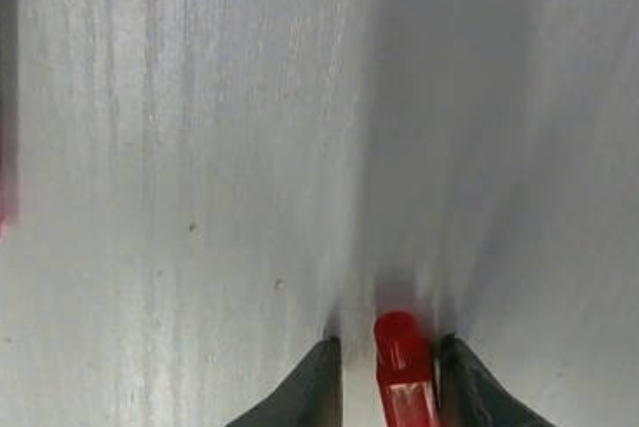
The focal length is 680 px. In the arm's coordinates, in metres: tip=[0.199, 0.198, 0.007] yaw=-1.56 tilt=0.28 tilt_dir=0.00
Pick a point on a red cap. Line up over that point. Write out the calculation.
Red cap: pixel (404, 359)
Where the gripper would land: (390, 347)
Error right in the image ~ 0.003 m
Error up in the image ~ 0.001 m
Image right, in the arm's axes = (cos(yaw), sin(yaw)) = (cos(-1.56), sin(-1.56)) = (0.011, -1.000)
Image up, in the arm's axes = (-sin(yaw), cos(yaw)) = (1.000, 0.011)
Move = error right * image right + error up * image up = 0.003 * (0.011, -1.000) + 0.001 * (1.000, 0.011) = (0.001, -0.003) m
Goal = tip + move = (0.199, 0.198) + (0.001, -0.003) = (0.200, 0.195) m
Distance to move = sqrt(0.001**2 + (-0.003)**2) = 0.003 m
Already lined up (within 0.02 m)? 0.003 < 0.02, so yes
